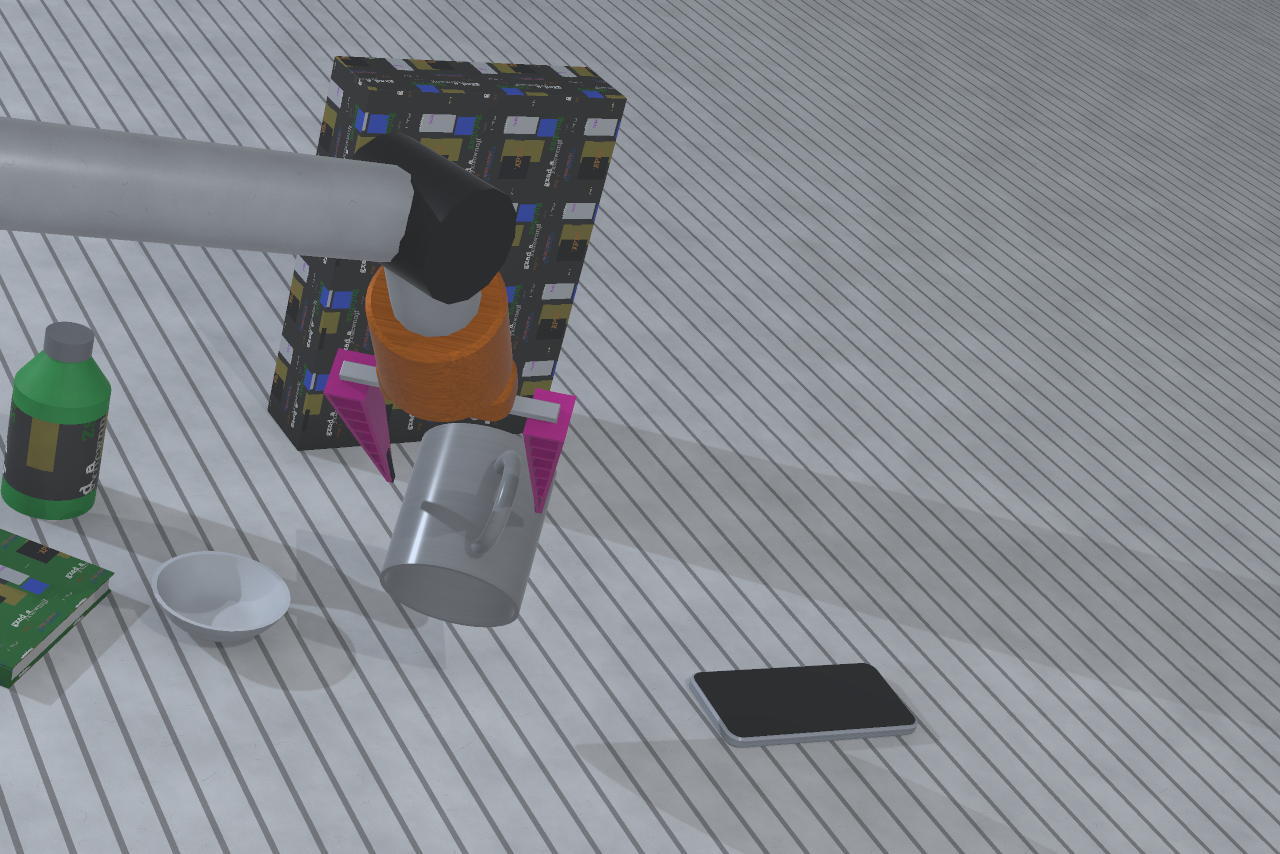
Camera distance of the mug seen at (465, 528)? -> 1.16m
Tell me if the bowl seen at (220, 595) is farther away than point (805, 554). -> No
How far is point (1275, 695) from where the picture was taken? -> 1.50m
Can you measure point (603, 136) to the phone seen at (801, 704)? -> 0.43m
